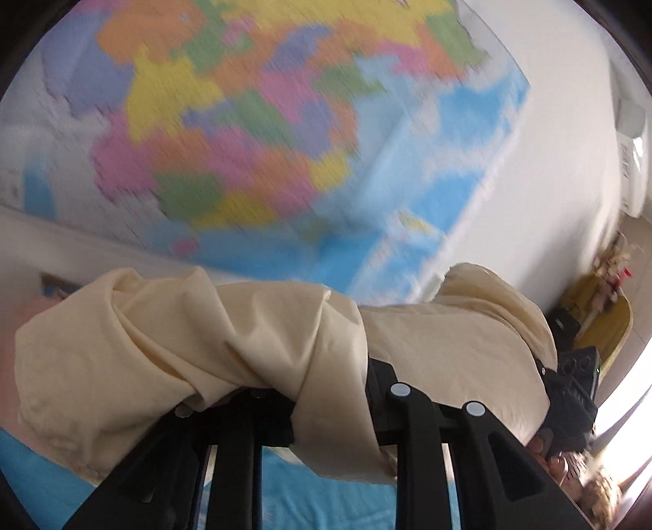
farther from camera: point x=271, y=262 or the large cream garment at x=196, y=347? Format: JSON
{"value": "point x=271, y=262"}
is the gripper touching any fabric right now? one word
Yes
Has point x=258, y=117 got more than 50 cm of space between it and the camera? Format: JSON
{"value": false}
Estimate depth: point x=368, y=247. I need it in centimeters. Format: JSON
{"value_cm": 41.8}
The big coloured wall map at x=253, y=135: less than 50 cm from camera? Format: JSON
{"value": true}
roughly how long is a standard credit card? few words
About 8.5 cm
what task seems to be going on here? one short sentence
Cloth is being picked up or handled with grippers, possibly to fold it.
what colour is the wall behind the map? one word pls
White
